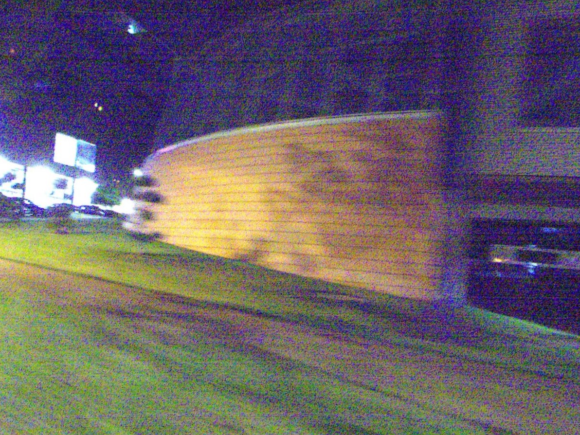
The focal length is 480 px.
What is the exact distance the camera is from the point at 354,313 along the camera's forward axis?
9.29 metres

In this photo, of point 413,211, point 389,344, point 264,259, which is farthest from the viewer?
point 264,259

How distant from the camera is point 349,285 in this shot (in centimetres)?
1283

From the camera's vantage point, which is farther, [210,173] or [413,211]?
[210,173]

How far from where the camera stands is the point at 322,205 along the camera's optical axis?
14.1m

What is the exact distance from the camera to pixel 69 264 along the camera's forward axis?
12.0m

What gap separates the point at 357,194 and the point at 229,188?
15.3ft

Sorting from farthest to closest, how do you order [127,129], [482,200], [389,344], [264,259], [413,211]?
[127,129] > [482,200] > [264,259] > [413,211] > [389,344]

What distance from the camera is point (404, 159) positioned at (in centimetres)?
1367

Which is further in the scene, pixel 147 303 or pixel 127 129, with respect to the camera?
pixel 127 129

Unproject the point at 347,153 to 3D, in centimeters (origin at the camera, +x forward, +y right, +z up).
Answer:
(1434, 164, 178)

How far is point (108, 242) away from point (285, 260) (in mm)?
6391

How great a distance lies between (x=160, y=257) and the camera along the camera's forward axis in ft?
44.6

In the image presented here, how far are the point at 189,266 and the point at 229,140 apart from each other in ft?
19.3

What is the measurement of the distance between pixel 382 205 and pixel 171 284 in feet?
19.9

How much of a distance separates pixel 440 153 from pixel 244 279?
5.57m

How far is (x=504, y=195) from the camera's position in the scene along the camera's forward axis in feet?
80.6

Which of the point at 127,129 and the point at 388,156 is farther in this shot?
the point at 127,129

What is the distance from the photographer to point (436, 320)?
8.10 m

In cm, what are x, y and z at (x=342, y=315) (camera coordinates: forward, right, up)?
(909, 97, -178)

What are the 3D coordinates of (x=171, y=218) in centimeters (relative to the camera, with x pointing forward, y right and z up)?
(1799, -452, -2)

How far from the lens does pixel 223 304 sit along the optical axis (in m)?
9.18

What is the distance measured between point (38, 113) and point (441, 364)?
145 feet
